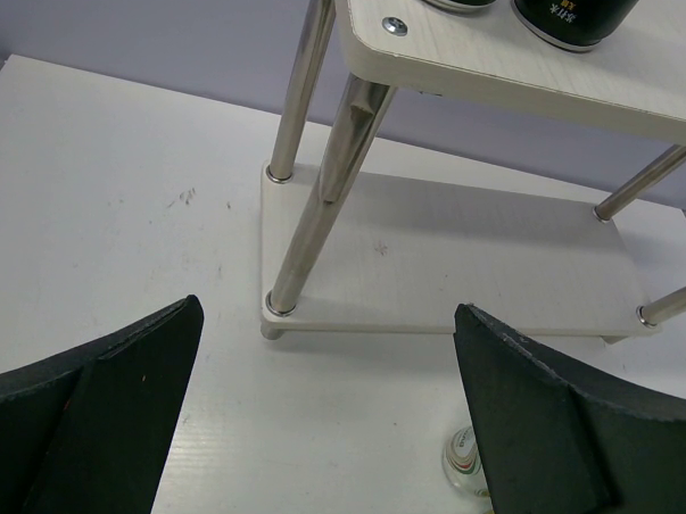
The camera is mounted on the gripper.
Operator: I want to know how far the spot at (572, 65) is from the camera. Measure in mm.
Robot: 223 millimetres.
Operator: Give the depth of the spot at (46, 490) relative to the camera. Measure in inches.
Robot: 2.9 inches.
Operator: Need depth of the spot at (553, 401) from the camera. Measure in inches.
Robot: 3.1 inches.
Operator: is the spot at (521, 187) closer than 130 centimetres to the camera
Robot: Yes.
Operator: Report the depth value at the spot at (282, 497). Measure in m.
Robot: 0.395 metres.
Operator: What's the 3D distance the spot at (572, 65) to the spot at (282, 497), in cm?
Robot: 39.5 centimetres.
